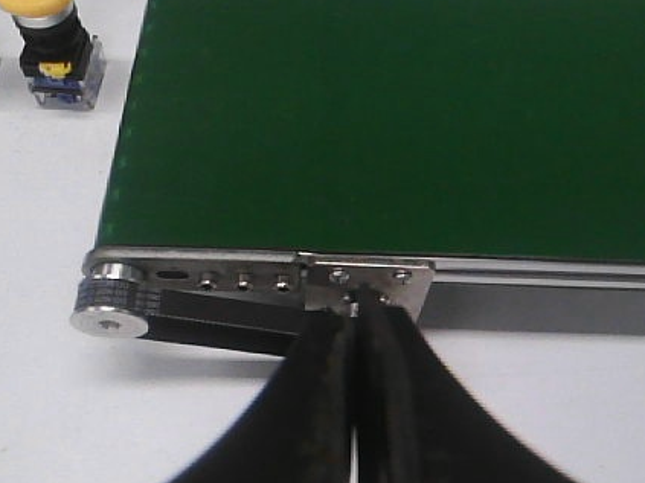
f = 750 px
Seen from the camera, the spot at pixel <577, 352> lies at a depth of 0.345 m.
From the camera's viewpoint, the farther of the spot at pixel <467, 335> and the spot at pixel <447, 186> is the spot at pixel <467, 335>.
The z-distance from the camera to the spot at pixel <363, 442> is 0.107 m.
